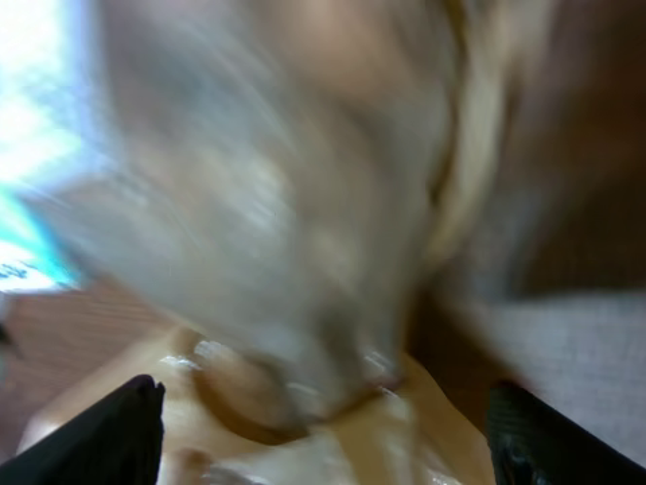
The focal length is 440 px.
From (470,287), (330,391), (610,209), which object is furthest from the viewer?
(330,391)

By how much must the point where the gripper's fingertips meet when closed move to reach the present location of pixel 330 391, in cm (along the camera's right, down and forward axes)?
(0.0, 1.5, 4.9)

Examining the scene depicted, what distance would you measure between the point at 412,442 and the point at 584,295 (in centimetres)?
7.0

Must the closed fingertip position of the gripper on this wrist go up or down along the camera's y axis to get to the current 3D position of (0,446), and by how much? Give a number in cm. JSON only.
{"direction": "down", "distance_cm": 13.9}

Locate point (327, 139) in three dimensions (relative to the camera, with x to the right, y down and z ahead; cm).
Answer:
(0.1, -2.5, 10.7)

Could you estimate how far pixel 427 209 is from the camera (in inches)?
4.19

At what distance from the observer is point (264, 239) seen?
127 mm

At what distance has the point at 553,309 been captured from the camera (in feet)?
0.339

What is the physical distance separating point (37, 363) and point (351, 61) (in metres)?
0.258

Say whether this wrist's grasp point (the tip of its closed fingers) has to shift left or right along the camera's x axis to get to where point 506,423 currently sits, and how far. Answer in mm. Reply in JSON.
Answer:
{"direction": "right", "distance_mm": 34}

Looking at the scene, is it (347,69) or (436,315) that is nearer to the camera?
(347,69)

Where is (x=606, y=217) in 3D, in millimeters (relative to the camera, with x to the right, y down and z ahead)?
(59, -5, 89)

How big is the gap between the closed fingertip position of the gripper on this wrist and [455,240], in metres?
0.048

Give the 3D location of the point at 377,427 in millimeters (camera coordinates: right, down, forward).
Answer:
(17, 59, 138)

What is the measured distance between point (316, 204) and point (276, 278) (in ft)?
0.095

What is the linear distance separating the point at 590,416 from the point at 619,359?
0.069 feet

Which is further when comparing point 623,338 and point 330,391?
point 330,391

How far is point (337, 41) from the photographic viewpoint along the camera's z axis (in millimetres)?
95

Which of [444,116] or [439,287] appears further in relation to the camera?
[439,287]

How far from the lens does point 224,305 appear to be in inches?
5.79

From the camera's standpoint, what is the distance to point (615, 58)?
0.251 ft

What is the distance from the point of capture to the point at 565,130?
3.35 inches

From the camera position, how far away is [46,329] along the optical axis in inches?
9.03

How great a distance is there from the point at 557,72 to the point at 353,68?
0.042 meters

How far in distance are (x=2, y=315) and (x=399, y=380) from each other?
23.2 centimetres

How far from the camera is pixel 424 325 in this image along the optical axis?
123 mm

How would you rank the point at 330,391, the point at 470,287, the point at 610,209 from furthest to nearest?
the point at 330,391 > the point at 470,287 > the point at 610,209
